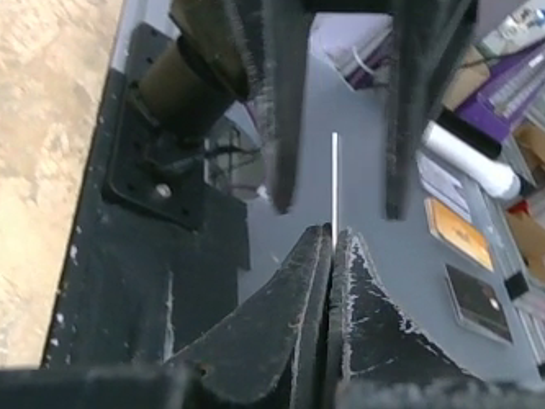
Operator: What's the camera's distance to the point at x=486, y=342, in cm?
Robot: 62.3 cm
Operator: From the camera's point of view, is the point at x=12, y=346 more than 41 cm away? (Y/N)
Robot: N
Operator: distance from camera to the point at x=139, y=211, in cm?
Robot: 42.4 cm
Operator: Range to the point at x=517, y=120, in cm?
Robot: 92.6 cm
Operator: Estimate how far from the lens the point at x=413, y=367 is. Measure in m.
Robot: 0.076 m
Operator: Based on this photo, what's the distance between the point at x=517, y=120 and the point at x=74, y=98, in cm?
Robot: 69.5 cm
